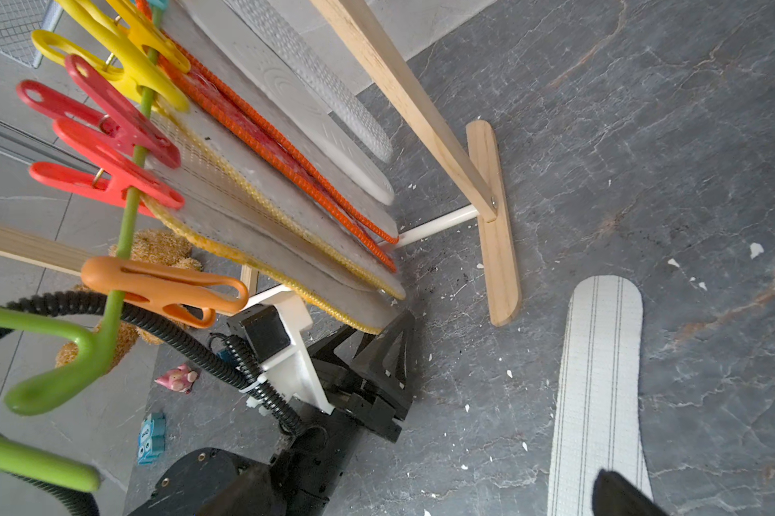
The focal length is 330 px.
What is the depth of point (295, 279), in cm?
22.9
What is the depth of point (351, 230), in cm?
29.7
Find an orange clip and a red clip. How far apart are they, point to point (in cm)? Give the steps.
Orange clip: pixel (158, 287), depth ≈ 14.1 cm
Red clip: pixel (122, 178), depth ≈ 14.7 cm
Difference across the image ≈ 5.0 cm
Depth difference = 14.7 - 14.1 = 0.6 cm
Total distance = √(difference across the image² + depth difference²) = √(5.0² + 0.6²) = 5.0 cm
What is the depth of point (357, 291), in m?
0.297
